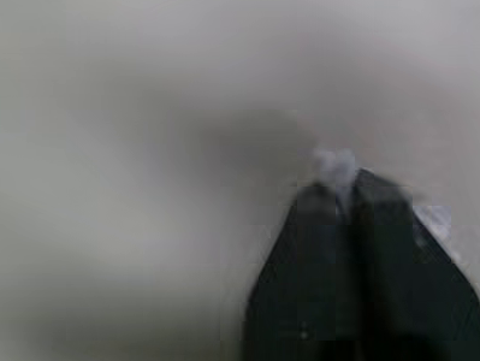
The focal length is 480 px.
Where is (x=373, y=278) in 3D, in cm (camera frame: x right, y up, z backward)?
(1.8, -1.4, -6.5)

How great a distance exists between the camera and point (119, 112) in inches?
4.49

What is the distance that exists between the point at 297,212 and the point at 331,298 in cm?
1.9

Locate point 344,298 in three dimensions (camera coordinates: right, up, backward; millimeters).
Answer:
(14, -15, -61)

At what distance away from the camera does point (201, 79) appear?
12.0 cm

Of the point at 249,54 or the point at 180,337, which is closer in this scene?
the point at 180,337

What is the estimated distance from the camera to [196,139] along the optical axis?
4.45 inches

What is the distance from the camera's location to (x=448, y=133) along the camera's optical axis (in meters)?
0.121

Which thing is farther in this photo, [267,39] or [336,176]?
[267,39]

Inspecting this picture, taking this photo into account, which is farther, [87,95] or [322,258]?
[87,95]

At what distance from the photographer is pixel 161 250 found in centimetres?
10.2

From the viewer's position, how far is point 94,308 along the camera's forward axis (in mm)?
96

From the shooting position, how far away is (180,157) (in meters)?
0.111

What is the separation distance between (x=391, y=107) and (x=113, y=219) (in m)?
0.074

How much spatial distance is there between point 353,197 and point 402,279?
2.3 centimetres

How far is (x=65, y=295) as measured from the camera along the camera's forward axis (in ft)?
0.316

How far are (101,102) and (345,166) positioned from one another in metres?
0.060

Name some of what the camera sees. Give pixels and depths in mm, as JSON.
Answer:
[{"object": "small white paper scrap", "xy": [333, 163], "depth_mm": 92}]
